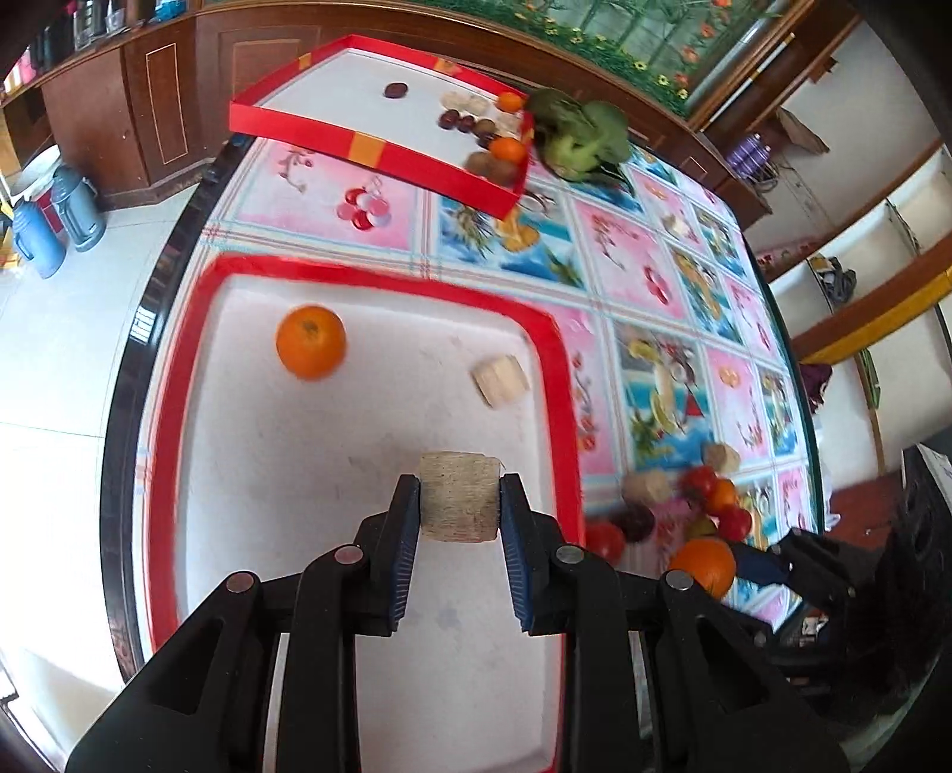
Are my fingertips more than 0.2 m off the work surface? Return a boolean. False.
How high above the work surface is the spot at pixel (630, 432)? Its height is 0.000 m.
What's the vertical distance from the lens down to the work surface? The camera is at 0.191 m.
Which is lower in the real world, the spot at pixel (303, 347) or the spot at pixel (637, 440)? The spot at pixel (637, 440) is lower.
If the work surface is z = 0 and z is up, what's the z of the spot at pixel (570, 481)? Its height is 0.026 m.
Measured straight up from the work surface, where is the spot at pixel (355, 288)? Its height is 0.022 m.
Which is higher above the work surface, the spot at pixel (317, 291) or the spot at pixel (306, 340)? It's the spot at pixel (306, 340).
